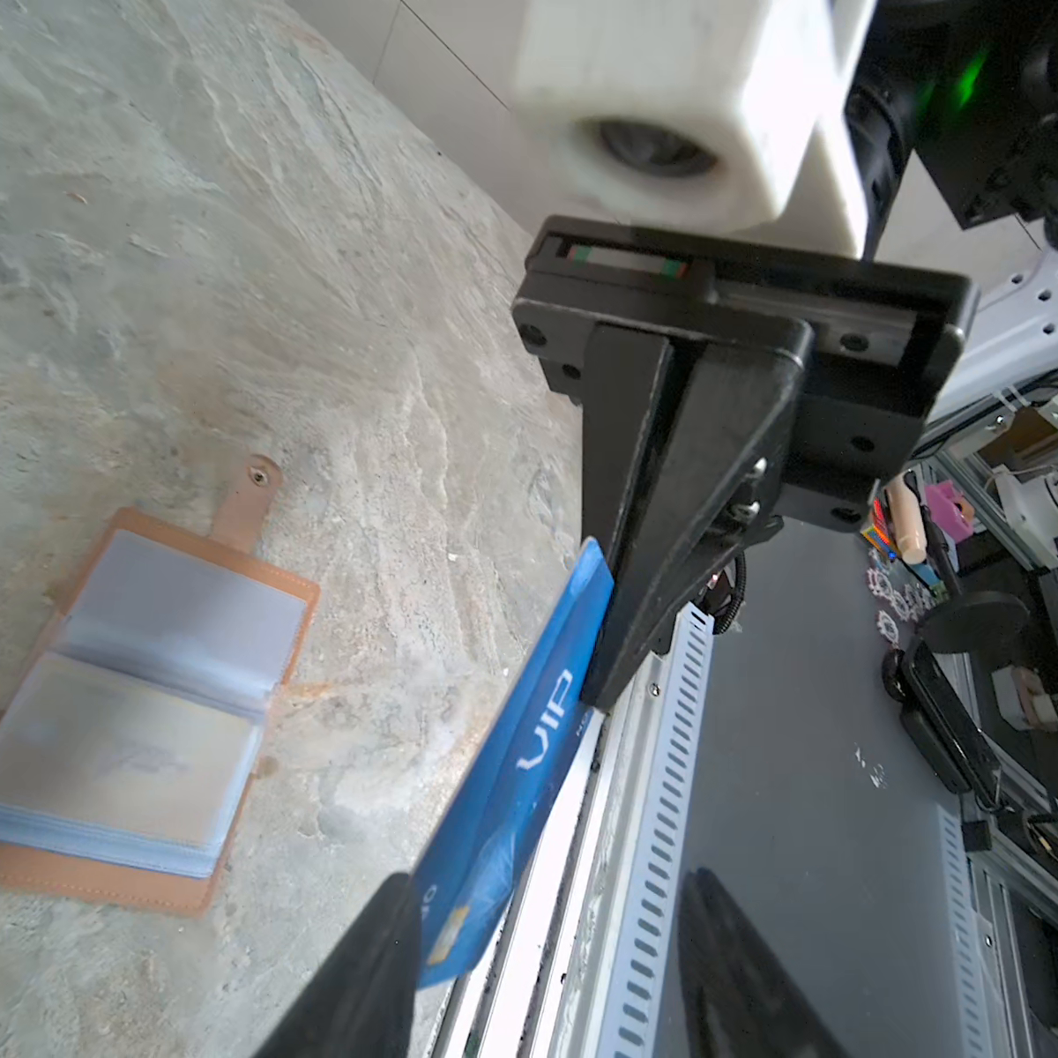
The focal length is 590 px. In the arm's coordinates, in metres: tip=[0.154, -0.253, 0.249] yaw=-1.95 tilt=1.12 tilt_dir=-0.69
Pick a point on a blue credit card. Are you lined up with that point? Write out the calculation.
Blue credit card: pixel (474, 821)
Spot straight below the gripper: (508, 910)
Error right in the picture ~ -0.009 m
Error up in the picture ~ 0.012 m
Picture right, in the arm's axes = (cos(yaw), sin(yaw)) = (cos(-1.95), sin(-1.95)) = (-0.370, -0.929)
Picture up, in the arm's axes = (-sin(yaw), cos(yaw)) = (0.929, -0.370)
Move = error right * picture right + error up * picture up = -0.009 * (-0.370, -0.929) + 0.012 * (0.929, -0.370) = (0.014, 0.004) m
Goal = tip + move = (0.154, -0.253) + (0.014, 0.004) = (0.168, -0.249) m
Length of the move = sqrt(0.014**2 + 0.004**2) = 0.015 m
Lined up (within 0.02 m)? 0.015 < 0.02, so yes
